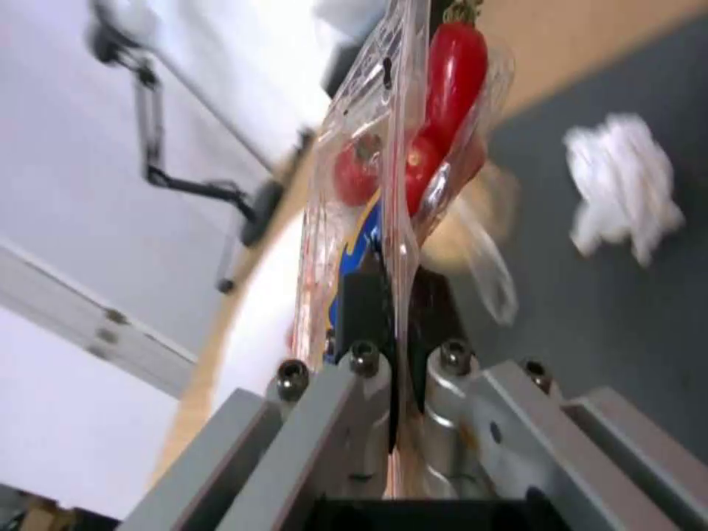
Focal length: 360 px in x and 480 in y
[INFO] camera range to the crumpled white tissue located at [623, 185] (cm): 25.5
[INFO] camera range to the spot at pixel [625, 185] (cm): 25.3
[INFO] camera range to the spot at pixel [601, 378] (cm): 24.9
